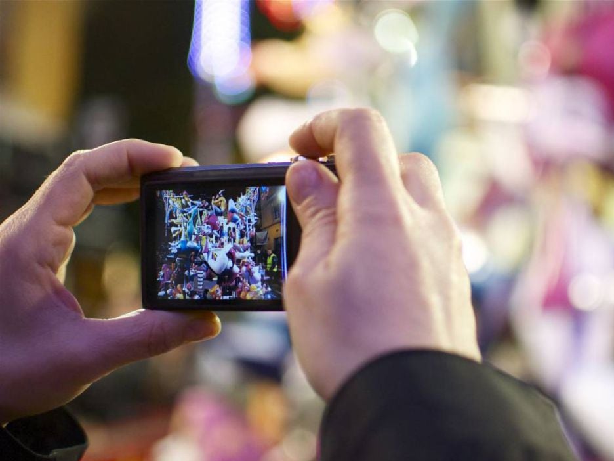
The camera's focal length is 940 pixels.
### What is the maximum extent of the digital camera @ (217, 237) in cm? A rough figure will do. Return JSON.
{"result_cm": 9}

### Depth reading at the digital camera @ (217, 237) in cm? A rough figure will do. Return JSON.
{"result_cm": 39}

